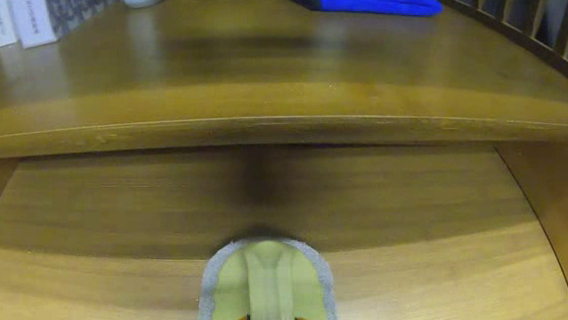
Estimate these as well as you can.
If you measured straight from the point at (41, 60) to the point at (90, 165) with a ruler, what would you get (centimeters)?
12.2 cm.

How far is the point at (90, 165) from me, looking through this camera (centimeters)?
26.2 cm.

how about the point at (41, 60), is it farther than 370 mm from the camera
No.

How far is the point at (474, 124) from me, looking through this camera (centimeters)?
13.7 cm.

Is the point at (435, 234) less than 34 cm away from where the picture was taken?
Yes.

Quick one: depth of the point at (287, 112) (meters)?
0.128 m.

